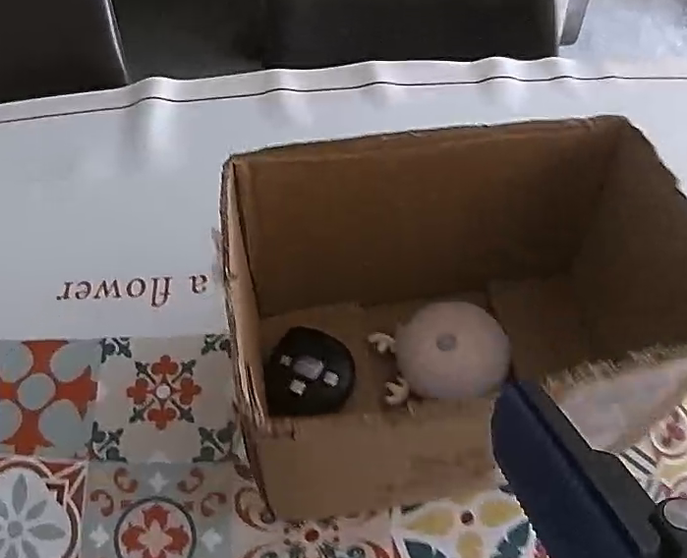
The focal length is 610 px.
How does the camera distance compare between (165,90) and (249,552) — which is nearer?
(249,552)

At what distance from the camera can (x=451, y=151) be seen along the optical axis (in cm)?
31.8

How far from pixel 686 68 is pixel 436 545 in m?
0.61

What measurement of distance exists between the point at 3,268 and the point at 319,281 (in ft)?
0.88

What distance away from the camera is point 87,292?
434 mm

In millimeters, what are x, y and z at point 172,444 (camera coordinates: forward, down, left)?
(368, 108, 106)

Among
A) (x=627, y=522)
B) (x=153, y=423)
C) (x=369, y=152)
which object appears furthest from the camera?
(x=153, y=423)

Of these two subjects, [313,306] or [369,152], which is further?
[313,306]

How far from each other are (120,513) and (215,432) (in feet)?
0.27

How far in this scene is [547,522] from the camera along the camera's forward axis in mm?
93

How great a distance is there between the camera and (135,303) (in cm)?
43.0

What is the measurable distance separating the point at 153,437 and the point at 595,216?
32.4 cm

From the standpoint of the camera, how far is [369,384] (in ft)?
1.25

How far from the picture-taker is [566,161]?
1.110 ft

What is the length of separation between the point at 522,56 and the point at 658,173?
1.696ft

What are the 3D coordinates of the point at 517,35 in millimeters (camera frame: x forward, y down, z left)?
(741, -316, -243)

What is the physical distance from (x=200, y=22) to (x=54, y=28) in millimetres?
1539

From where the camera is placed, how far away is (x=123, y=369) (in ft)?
1.30

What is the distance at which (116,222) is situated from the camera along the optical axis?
1.554 feet

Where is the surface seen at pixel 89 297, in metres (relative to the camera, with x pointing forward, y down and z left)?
(0.432, 0.016, 0.192)

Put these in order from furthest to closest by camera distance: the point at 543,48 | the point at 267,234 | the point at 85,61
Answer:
the point at 543,48, the point at 85,61, the point at 267,234

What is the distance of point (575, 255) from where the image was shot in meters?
0.42

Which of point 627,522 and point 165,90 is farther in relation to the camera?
point 165,90
